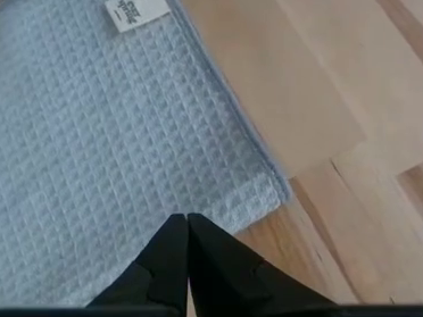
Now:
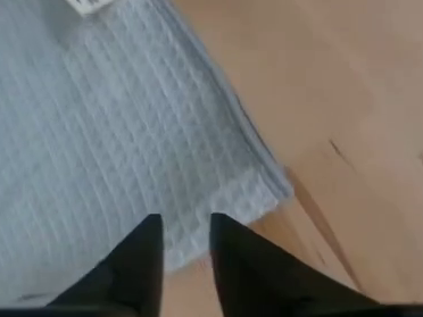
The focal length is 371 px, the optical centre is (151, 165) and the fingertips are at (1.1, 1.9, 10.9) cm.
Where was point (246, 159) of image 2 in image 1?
[258, 166]
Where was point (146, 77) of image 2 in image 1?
[167, 91]
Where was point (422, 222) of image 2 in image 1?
[398, 229]
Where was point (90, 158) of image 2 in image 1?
[110, 158]
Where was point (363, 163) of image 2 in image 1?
[354, 178]
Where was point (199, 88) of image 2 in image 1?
[216, 106]
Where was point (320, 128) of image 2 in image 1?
[320, 147]
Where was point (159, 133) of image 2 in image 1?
[176, 141]
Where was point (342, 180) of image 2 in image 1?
[338, 190]
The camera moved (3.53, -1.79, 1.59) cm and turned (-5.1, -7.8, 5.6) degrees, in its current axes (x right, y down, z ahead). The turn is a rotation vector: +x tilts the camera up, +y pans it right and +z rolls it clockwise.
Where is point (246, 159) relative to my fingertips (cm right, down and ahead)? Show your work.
Match in image 1: (258, 166)
Lens distortion: small
Without the rotation = (258, 166) rotated by (5.1, 7.8, -5.6) degrees = (314, 118)
Disparity in x = 314 - 246 = 68 px
Pixels from centre = 314 - 151 = 163 px
Depth = (focal length × move right - pixels from centre × move ahead) / disparity = (371 × 3.53 - 163 × 1.59) / 68 = (1309.63 - 259.17) / 68 = 1050.46 / 68 = 15.4 cm
Right of the camera = (x - centre x) × depth / focal length = (246 - 151) × 15.4 / 371 = 3.9 cm
Down from the camera = (y - centre y) × depth / focal length = (159 - 165) × 15.4 / 371 = -0.2 cm
Offset = (right, down, depth) - fingertips = (3.9, -0.2, 15.4) - (1.1, 1.9, 10.9) = (2.8, -2.1, 4.5) cm
Between the fingers? no
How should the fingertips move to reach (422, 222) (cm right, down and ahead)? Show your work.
Match in image 1: (398, 229)
Lens distortion: small
Without the rotation = (398, 229) rotated by (5.1, 7.8, -5.6) degrees = (480, 171)
Disparity in x = 480 - 422 = 58 px
Pixels from centre = 480 - 151 = 329 px
Depth = (focal length × move right - pixels from centre × move ahead) / disparity = (371 × 3.53 - 329 × 1.59) / 58 = (1309.63 - 523.11) / 58 = 786.52 / 58 = 13.6 cm
Right of the camera ≈ 10.1 cm
Down from the camera ≈ 2.1 cm
Offset = (right, down, depth) - fingertips = (10.1, 2.1, 13.6) - (1.1, 1.9, 10.9) = (9.0, 0.2, 2.7) cm
Between the fingers? no
